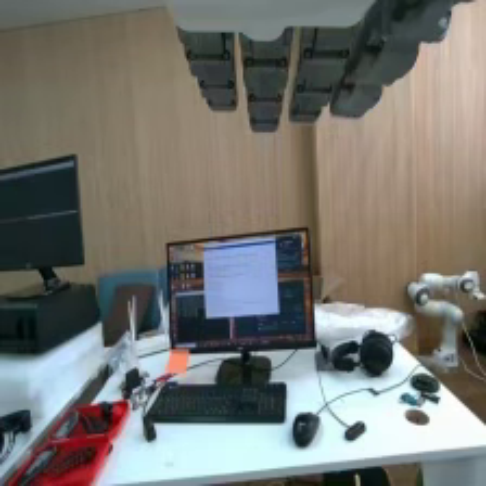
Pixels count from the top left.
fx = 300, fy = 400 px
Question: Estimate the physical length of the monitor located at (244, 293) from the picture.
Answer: About 531 millimetres.

